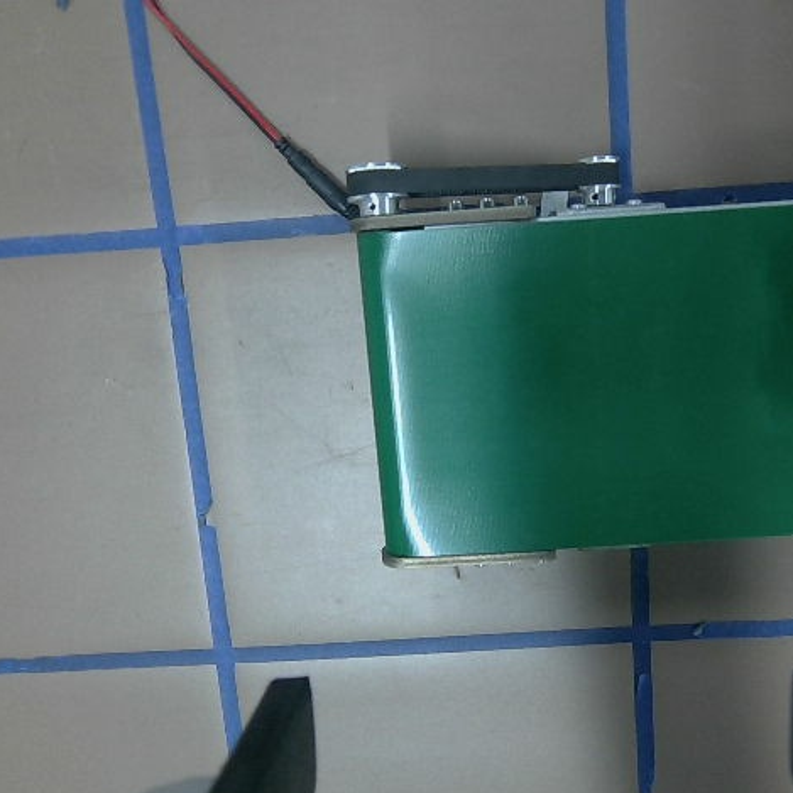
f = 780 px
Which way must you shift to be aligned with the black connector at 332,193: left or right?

left

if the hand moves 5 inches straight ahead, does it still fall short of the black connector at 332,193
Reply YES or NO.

YES.

